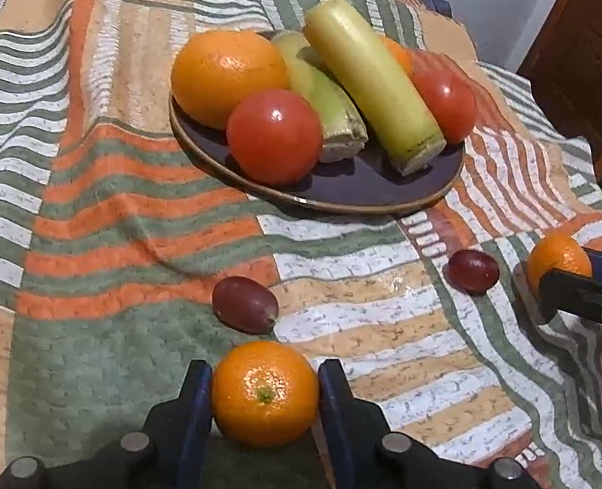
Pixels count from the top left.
Q1. Which lies at the greater depth: the spot at pixel (467,445) or the spot at pixel (111,126)?
A. the spot at pixel (467,445) B. the spot at pixel (111,126)
A1. B

Q2. Checking: how far is the spot at pixel (185,14) from the spot at pixel (181,354)?
A. 10 cm B. 31 cm C. 18 cm
A2. B

Q3. Camera distance of the spot at pixel (28,275)?
A. 1 cm B. 3 cm C. 13 cm D. 6 cm
A3. C

Q4. Which object lies further away from the lens, the spot at pixel (194,345) or the spot at pixel (185,14)?
A. the spot at pixel (194,345) B. the spot at pixel (185,14)
A4. B

Q5. Seen from the camera, which is farther off, the spot at pixel (125,82) or the spot at pixel (181,354)?
A. the spot at pixel (181,354) B. the spot at pixel (125,82)
A5. B

Q6. For the log: distance between the spot at pixel (194,345) and the spot at pixel (467,445)?
A. 18 cm B. 7 cm C. 4 cm D. 11 cm
A6. D

Q7. What's the length of the vector from the spot at pixel (125,82) to the spot at pixel (28,275)?
A. 26 cm B. 50 cm C. 94 cm D. 14 cm
A7. D

